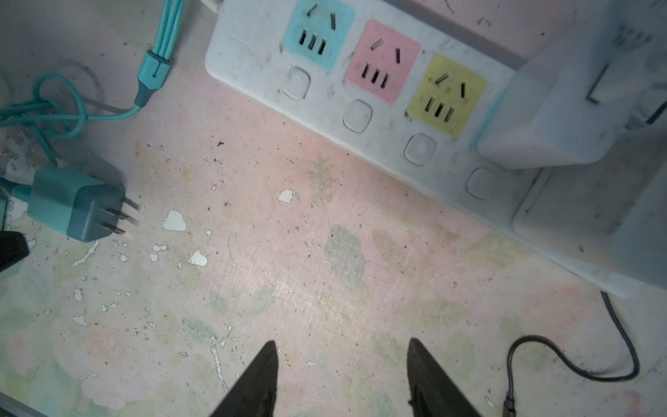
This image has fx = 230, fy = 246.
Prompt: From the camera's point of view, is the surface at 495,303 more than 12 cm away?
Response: yes

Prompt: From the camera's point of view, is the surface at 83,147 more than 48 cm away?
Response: no

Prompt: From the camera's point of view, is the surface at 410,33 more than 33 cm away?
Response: no

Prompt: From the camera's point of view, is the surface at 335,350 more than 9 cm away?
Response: yes

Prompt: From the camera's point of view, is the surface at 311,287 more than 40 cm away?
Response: no

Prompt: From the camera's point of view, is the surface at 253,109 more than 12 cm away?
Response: yes

